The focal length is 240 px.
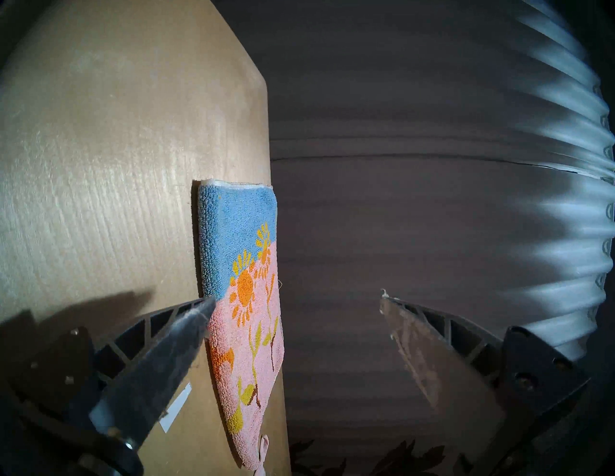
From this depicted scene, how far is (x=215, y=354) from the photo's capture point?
21.0 cm

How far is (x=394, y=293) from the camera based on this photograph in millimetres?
1046

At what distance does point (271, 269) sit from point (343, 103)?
0.79m

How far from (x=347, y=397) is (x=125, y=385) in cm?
141.3

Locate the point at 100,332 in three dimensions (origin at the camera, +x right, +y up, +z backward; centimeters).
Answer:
(-10.4, -4.9, -10.2)

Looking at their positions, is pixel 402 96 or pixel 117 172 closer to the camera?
pixel 117 172

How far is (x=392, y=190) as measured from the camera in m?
0.96

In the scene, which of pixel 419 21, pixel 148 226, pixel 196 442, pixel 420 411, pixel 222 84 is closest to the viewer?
pixel 148 226

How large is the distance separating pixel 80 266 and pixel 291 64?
105.0cm

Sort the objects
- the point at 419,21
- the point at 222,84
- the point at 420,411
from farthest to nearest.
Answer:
1. the point at 420,411
2. the point at 419,21
3. the point at 222,84

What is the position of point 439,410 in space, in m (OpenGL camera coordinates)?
(0.044, -0.056, -0.065)

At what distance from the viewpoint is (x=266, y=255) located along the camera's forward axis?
0.39 meters

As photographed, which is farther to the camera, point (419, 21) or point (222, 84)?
point (419, 21)

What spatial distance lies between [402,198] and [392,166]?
13.9cm

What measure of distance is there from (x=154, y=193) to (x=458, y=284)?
1225mm

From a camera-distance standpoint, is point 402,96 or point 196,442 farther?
point 402,96

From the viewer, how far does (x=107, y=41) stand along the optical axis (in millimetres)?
91

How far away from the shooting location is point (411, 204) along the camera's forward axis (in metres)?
0.97

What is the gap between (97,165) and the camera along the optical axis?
102 millimetres

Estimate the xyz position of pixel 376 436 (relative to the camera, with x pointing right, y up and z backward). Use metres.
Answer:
(0.440, -1.197, -1.211)

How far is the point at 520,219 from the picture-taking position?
93.8 centimetres

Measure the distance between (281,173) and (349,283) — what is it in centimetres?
57.6

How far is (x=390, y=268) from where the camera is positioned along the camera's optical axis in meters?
1.03
